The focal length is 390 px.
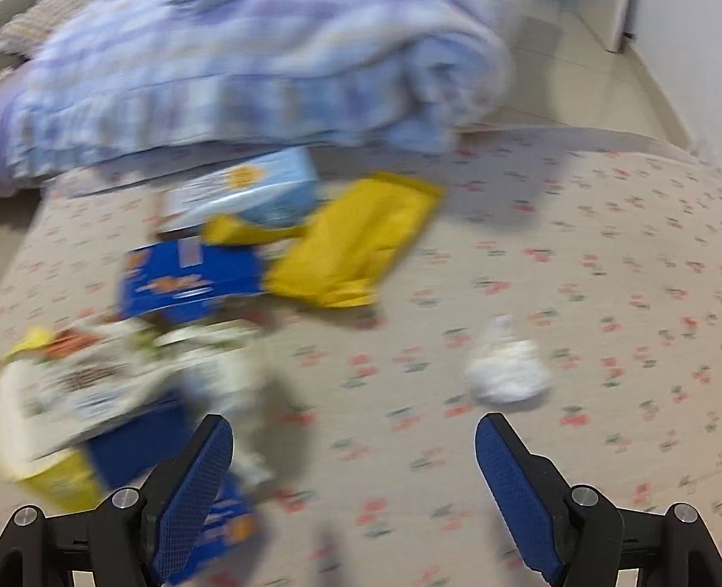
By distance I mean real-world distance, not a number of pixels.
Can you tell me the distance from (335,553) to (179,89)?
33.5 cm

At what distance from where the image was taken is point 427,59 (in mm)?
195

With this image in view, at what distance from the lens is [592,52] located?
1285 mm

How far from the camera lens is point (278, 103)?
0.254m

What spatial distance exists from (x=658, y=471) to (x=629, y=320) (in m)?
0.100

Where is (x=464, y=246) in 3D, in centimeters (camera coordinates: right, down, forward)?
(6.9, -3.2, 25.0)

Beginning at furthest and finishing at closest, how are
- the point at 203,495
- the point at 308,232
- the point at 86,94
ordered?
1. the point at 86,94
2. the point at 308,232
3. the point at 203,495

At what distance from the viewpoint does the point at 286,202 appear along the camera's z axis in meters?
0.255

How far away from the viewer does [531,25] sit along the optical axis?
4.736ft

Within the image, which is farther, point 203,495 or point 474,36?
point 474,36

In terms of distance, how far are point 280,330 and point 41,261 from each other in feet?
0.941

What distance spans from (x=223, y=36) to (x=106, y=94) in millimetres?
155

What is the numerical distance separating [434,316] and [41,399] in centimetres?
21.1

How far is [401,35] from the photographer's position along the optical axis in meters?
0.185

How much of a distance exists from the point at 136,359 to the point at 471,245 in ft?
0.691

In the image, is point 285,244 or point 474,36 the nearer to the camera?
point 474,36

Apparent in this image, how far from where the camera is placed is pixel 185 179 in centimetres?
32.0

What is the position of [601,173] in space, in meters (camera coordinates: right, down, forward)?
(0.214, -0.110, 0.285)

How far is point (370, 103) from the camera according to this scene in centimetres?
24.4

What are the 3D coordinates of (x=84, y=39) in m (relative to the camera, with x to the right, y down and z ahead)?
(-0.326, -0.314, 0.297)

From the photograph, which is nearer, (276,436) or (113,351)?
(113,351)

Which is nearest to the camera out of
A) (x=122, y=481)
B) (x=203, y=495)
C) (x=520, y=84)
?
(x=203, y=495)

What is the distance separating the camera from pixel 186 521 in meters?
0.070
